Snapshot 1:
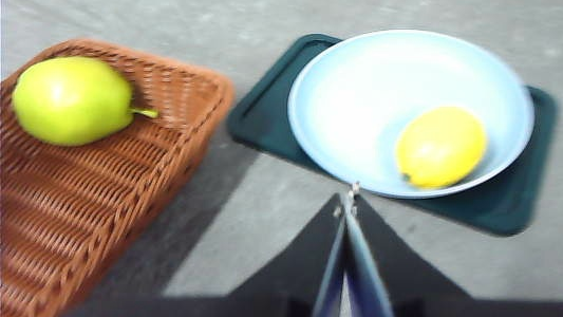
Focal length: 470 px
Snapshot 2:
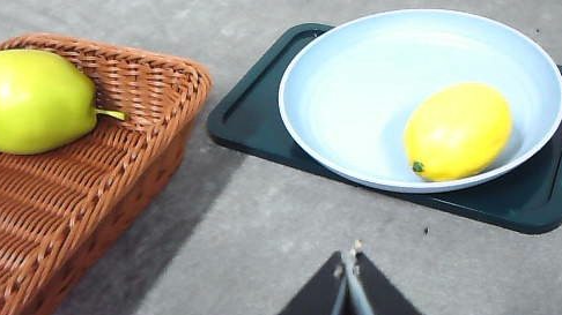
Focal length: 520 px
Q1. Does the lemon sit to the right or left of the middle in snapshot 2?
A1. right

